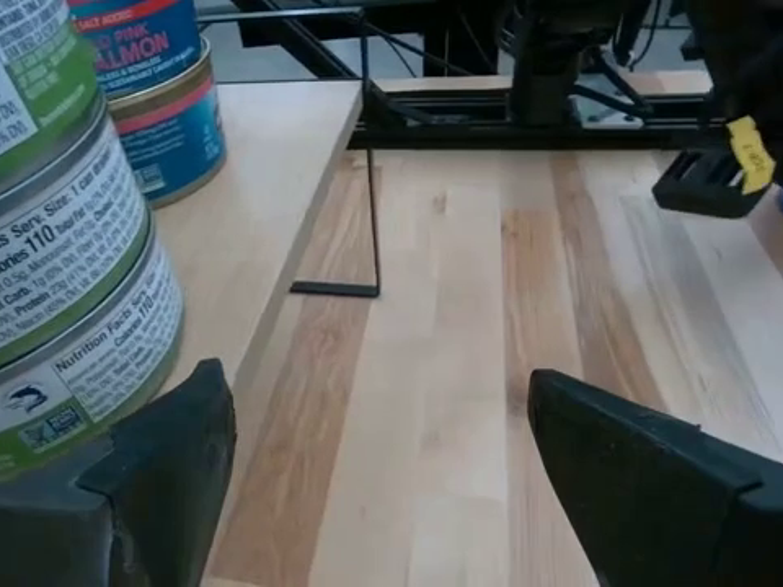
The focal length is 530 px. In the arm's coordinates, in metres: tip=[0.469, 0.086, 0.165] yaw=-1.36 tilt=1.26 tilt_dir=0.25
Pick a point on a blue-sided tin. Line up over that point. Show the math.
Blue-sided tin: pixel (165, 116)
Where the gripper would land: below the picture
Gap right in the picture ≈ -0.071 m
Gap up in the picture ≈ 0.110 m
Picture right, in the arm's axes = (cos(yaw), sin(yaw)) = (cos(-1.36), sin(-1.36)) = (0.209, -0.978)
Picture up, in the arm's axes = (-sin(yaw), cos(yaw)) = (0.978, 0.209)
Move = gap right * picture right + gap up * picture up = -0.071 * (0.209, -0.978) + 0.110 * (0.978, 0.209) = (0.093, 0.092) m
New position = tip + move = (0.469, 0.086) + (0.093, 0.092) = (0.562, 0.178) m
Length of the move = sqrt(0.093^2 + 0.092^2) = 0.131 m
Already lined up (within 0.02 m)? 0.131 >= 0.02, so no
